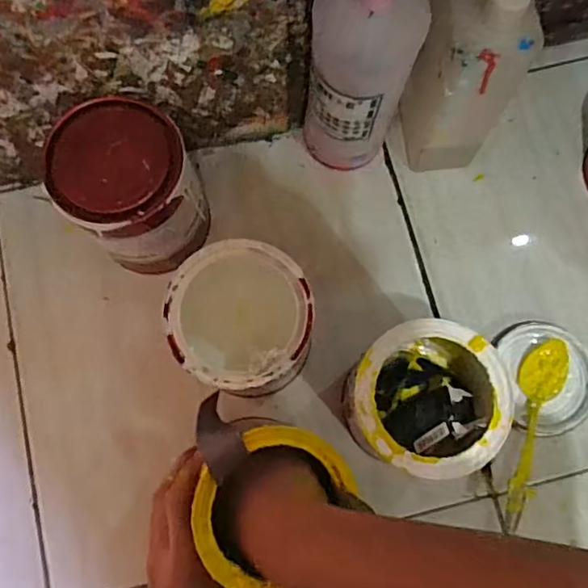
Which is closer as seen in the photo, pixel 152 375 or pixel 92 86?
pixel 92 86

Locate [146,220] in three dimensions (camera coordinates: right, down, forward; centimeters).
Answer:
(-11.3, -5.7, 44.4)

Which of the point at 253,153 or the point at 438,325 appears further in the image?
the point at 253,153

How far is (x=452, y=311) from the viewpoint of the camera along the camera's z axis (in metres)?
0.563

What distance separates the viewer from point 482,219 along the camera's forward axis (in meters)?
0.582

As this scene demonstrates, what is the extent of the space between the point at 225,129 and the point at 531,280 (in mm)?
332

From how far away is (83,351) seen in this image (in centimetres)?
55.7

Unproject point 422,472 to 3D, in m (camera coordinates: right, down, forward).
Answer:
(0.089, 0.123, 0.398)

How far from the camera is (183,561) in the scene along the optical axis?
391mm

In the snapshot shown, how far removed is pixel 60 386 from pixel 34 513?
11.4 cm

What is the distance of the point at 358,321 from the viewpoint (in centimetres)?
56.2

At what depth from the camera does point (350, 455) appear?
1.729 feet

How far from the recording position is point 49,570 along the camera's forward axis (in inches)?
20.18

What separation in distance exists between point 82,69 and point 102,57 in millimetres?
20

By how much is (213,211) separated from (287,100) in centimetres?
13.1

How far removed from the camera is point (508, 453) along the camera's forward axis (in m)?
0.526

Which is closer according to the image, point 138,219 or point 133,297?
point 138,219

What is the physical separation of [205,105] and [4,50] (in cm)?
16.9

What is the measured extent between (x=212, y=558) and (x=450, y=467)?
17.0 centimetres

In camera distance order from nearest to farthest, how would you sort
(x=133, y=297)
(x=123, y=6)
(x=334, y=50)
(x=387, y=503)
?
(x=123, y=6) → (x=334, y=50) → (x=387, y=503) → (x=133, y=297)

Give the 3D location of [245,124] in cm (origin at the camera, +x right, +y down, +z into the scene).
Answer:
(-4.7, -16.7, 57.0)

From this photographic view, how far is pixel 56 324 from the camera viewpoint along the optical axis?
0.564m

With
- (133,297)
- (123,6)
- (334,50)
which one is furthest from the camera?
(133,297)
